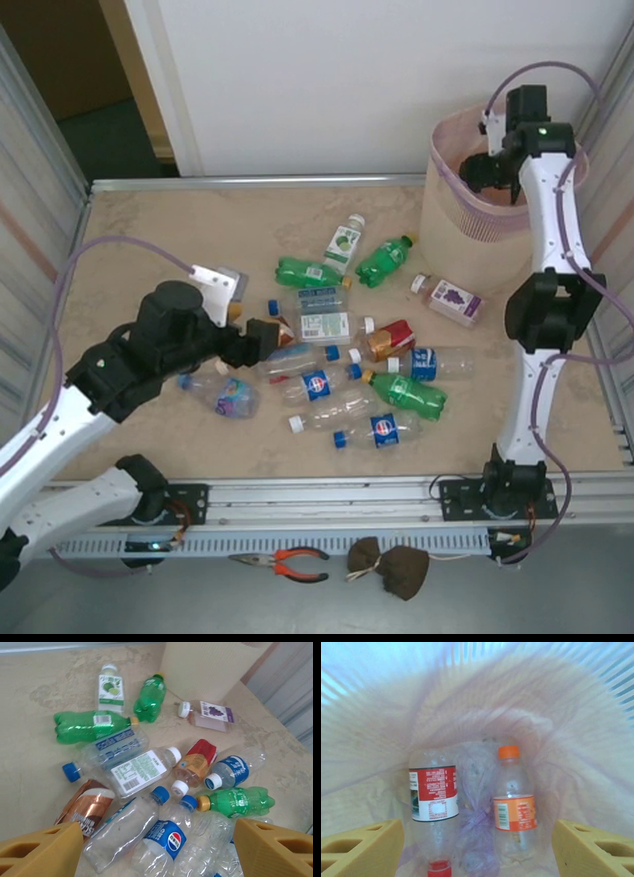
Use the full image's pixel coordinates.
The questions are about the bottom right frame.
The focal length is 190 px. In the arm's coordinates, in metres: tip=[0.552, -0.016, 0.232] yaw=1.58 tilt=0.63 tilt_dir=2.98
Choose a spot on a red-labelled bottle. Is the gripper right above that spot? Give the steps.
Red-labelled bottle: at (433, 793)
Going straight down, the gripper lands at: (462, 801)
Gap right in the image ≈ -0.037 m
Gap up in the image ≈ 0.012 m
Image right, in the arm's axes = (cos(yaw), sin(yaw)) = (cos(1.58), sin(1.58)) = (-0.009, 1.000)
Image up, in the arm's axes = (-sin(yaw), cos(yaw)) = (-1.000, -0.009)
Move = gap right × image right + gap up × image up = -0.037 × (-0.009, 1.000) + 0.012 × (-1.000, -0.009) = (-0.012, -0.037) m
New position = tip + move = (0.552, -0.016) + (-0.012, -0.037) = (0.540, -0.053) m
Distance to move = √((-0.012)² + (-0.037)²) = 0.039 m
Lined up (within 0.02 m)? 0.039 ≥ 0.02, so no
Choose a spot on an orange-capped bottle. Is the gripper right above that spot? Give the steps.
Orange-capped bottle: at (514, 811)
Going straight down, the gripper lands at: (462, 801)
Gap right in the image ≈ 0.065 m
Gap up in the image ≈ -0.010 m
Image right, in the arm's axes = (cos(yaw), sin(yaw)) = (cos(1.58), sin(1.58)) = (-0.009, 1.000)
Image up, in the arm's axes = (-sin(yaw), cos(yaw)) = (-1.000, -0.009)
Move = gap right × image right + gap up × image up = 0.065 × (-0.009, 1.000) + (-0.010) × (-1.000, -0.009) = (0.009, 0.065) m
New position = tip + move = (0.552, -0.016) + (0.009, 0.065) = (0.561, 0.049) m
Distance to move = √(0.009² + 0.065²) = 0.066 m
Lined up (within 0.02 m)? 0.066 ≥ 0.02, so no
